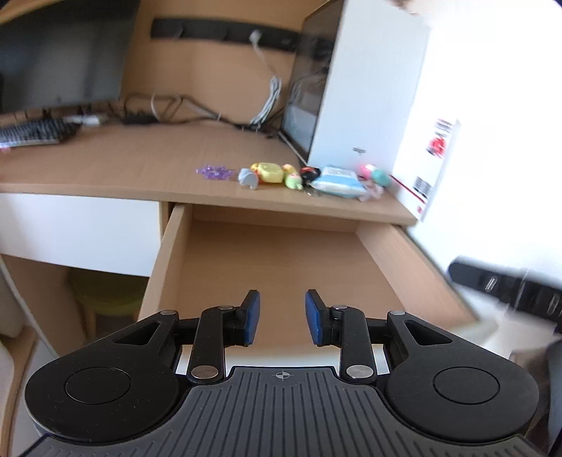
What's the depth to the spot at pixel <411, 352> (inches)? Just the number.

2.5

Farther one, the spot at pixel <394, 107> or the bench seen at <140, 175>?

spot at pixel <394, 107>

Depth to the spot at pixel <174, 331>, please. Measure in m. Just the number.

0.083

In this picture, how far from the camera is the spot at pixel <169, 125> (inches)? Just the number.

28.4

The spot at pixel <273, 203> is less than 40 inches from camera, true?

yep

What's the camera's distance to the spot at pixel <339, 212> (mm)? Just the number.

422

